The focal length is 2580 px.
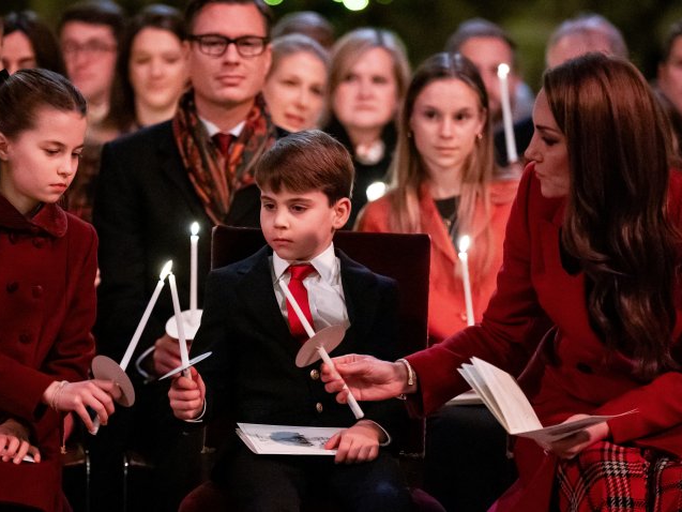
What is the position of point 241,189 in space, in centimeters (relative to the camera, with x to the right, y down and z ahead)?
(-34, -23, 875)

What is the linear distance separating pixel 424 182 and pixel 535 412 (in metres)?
3.25

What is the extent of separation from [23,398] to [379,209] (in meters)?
3.11

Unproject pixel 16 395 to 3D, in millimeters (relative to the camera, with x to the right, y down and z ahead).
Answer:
(-763, 329, 6051)

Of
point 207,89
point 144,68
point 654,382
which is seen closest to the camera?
point 654,382

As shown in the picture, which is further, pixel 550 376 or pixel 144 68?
pixel 144 68

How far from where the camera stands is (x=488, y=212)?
29.4 feet

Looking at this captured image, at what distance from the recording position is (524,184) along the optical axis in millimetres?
6407

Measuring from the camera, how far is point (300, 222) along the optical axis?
6.48m

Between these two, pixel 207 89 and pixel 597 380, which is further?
pixel 207 89

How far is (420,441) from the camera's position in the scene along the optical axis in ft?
22.5

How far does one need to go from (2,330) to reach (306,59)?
222 inches

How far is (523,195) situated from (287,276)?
27.1 inches

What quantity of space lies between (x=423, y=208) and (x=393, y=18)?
25.4ft

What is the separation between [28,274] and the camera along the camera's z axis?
6.34m

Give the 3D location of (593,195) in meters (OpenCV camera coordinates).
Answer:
(0.57, -0.14, 5.82)

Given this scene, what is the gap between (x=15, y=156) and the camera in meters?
6.39

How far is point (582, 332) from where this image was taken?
19.5 ft

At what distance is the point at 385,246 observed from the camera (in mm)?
7033

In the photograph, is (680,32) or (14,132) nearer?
(14,132)

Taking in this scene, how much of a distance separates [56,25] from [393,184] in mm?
5965

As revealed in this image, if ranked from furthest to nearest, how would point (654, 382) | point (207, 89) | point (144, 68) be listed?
point (144, 68) > point (207, 89) > point (654, 382)

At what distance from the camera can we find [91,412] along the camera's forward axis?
24.1 feet
